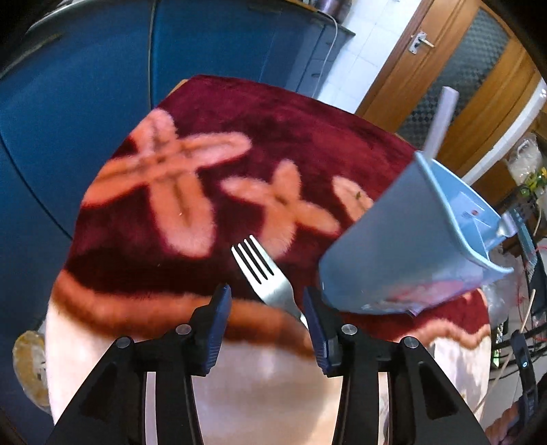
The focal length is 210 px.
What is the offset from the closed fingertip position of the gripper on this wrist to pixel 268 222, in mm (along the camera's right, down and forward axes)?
(0, -44, 31)

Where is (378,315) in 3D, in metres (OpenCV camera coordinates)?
(0.091, 0.067, 0.149)

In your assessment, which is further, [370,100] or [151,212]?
[370,100]

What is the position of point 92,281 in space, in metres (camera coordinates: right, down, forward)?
(-0.118, 0.032, 0.102)

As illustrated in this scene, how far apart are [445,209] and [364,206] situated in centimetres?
14.5

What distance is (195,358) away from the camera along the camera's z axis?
0.066m

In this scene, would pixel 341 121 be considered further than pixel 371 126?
No

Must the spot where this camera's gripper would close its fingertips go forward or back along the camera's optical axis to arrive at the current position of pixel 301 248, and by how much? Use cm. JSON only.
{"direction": "forward", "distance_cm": 3.0}

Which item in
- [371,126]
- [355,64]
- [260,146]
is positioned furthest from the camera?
[355,64]

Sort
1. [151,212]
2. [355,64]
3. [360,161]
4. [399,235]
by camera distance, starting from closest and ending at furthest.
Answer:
[399,235] → [151,212] → [360,161] → [355,64]

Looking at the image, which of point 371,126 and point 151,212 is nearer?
point 151,212

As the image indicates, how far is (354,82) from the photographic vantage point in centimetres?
105.4

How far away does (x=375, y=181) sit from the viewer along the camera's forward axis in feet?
0.768

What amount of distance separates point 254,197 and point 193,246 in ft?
0.205

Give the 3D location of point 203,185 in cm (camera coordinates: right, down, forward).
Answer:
(-5.2, -3.9, 16.0)

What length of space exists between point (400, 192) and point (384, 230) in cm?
2.3

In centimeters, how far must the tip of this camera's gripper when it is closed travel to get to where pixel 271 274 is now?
1.6

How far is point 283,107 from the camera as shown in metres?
0.256

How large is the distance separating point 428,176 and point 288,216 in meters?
0.112

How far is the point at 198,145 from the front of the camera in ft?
0.585

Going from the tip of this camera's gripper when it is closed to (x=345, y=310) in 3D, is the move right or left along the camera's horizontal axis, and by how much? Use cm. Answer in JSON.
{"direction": "right", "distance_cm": 5.7}

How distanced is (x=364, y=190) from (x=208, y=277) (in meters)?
0.188

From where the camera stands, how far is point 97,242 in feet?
0.377

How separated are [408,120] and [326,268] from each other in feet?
4.510

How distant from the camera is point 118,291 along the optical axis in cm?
10.7

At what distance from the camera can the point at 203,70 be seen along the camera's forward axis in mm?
456

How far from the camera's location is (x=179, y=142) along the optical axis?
0.572 ft
